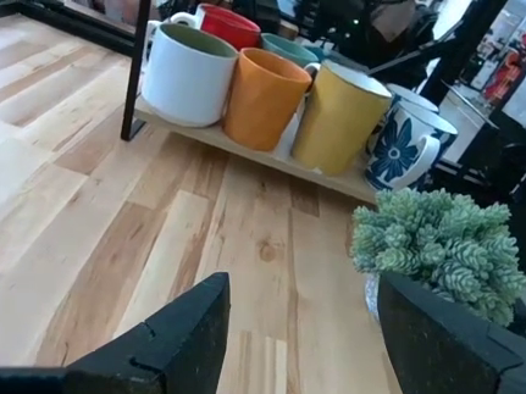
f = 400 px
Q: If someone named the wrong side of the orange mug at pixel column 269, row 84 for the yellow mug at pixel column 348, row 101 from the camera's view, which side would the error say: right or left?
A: Left.
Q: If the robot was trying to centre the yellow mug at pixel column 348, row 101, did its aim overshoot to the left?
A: Yes.
